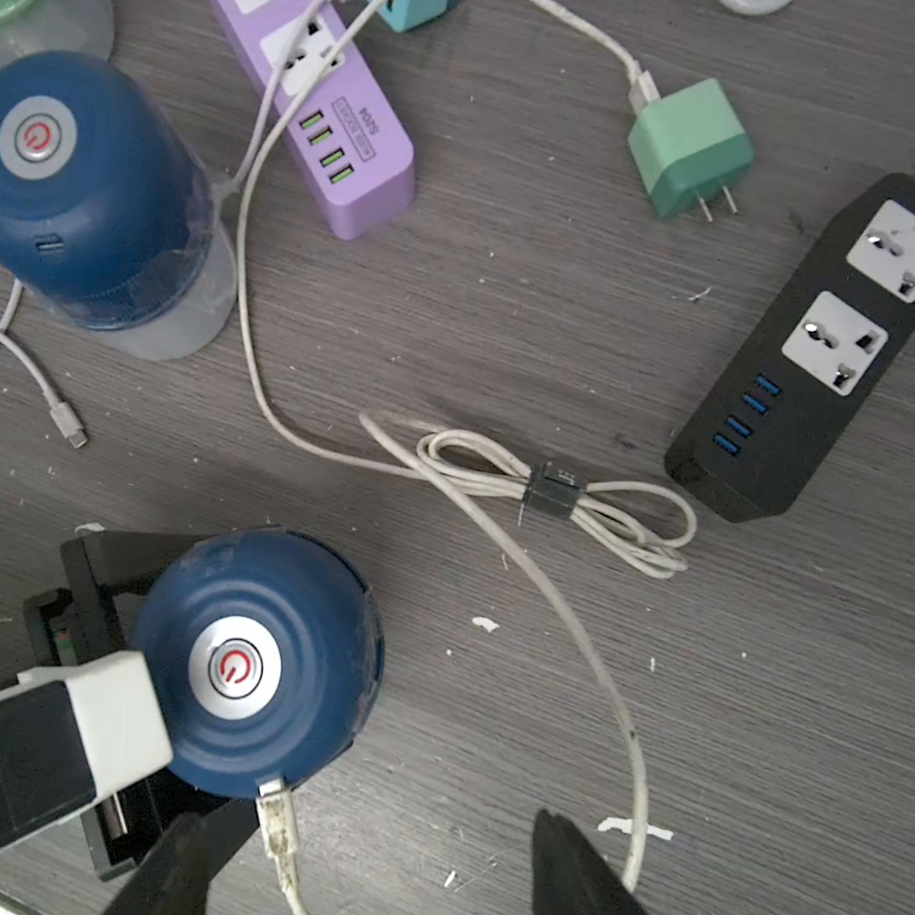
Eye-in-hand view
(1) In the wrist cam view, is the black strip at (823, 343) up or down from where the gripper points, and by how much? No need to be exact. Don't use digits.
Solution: up: twenty-nine millimetres
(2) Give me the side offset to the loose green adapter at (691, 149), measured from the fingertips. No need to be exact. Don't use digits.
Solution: right: one hundred forty-six millimetres
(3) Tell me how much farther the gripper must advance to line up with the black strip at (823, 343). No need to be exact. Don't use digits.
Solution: two hundred six millimetres
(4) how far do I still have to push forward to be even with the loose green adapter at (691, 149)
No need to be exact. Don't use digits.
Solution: two hundred sixty-four millimetres
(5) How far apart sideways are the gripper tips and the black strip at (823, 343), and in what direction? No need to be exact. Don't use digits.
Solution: right: one hundred ninety-five millimetres
